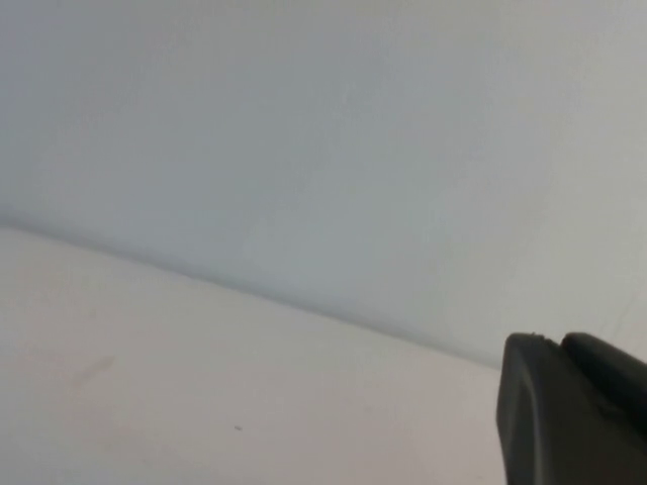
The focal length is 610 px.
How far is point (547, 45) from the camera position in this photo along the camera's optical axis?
569 mm

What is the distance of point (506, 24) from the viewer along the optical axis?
56.7cm

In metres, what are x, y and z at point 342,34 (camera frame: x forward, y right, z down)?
(0.589, 0.021, -0.212)

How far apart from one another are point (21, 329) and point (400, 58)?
413 mm

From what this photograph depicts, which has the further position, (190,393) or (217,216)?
(217,216)

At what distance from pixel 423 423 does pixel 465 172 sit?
0.254 meters

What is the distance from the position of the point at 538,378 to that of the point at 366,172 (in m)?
0.558

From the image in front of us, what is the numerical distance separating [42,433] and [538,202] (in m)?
0.487

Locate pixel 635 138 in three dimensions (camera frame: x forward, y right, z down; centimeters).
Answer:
(58.8, 29.9, -11.2)

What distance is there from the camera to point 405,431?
51.2 cm

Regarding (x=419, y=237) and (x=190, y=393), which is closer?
(x=190, y=393)

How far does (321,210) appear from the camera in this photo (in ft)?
2.159

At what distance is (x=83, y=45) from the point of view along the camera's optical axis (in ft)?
2.062

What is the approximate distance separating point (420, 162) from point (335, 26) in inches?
6.11

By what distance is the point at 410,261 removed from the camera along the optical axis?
0.664m

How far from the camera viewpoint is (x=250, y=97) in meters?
0.625

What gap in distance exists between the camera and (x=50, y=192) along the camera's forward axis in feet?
2.266

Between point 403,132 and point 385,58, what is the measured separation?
0.243 feet

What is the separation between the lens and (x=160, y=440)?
41.3 cm

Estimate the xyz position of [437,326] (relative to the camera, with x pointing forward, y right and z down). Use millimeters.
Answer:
(686, 131, 79)
